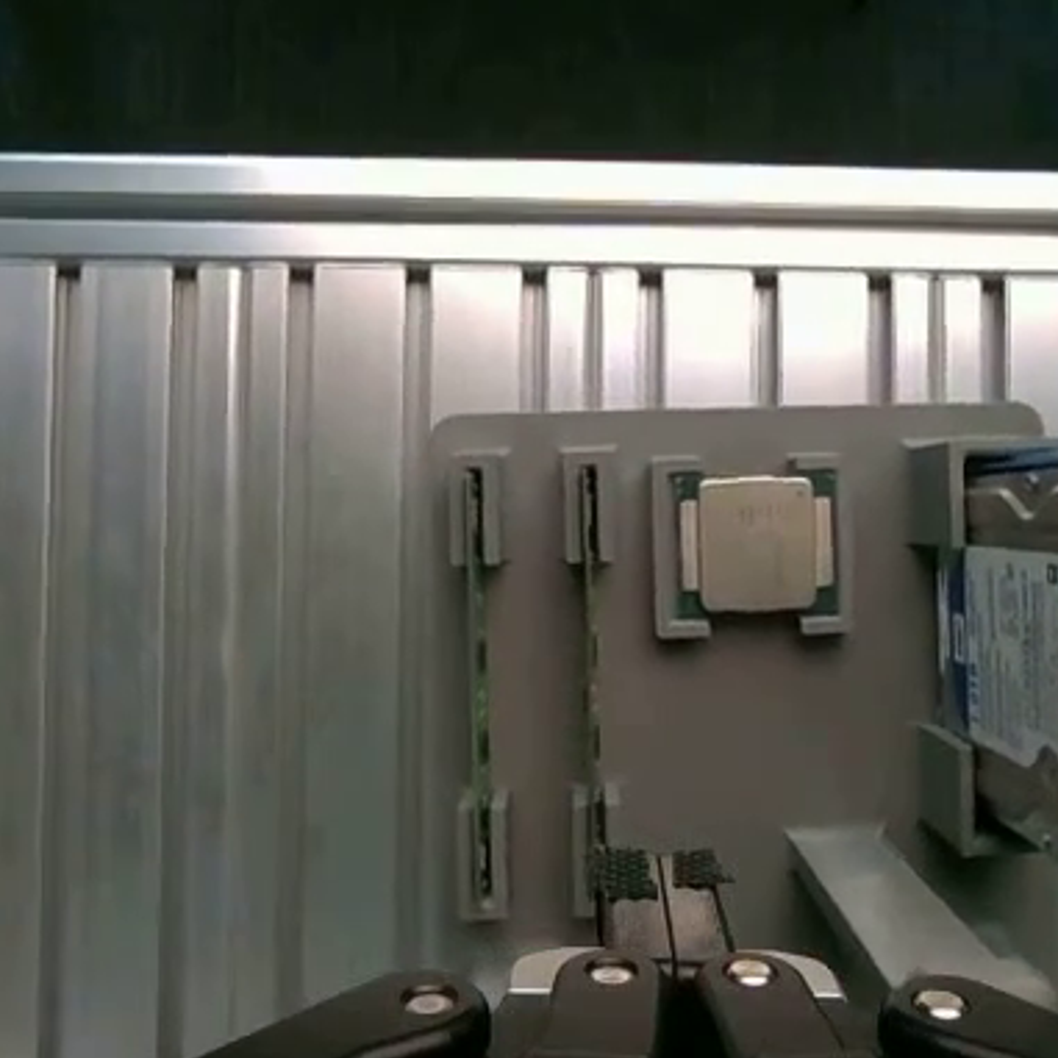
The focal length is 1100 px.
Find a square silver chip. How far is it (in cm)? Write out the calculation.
Location: (756, 520)
Edge pixels: (758, 479), (758, 612)
Size in pixels = 612 - 479 = 133 px
Physical size ≈ 4.3 cm
Distance = focal length * physical size / size in pixels = 1100 * 4.3 / 133 = 35.6 cm
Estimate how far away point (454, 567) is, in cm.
36.8
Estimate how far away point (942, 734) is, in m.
0.347
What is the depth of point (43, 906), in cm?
36.3
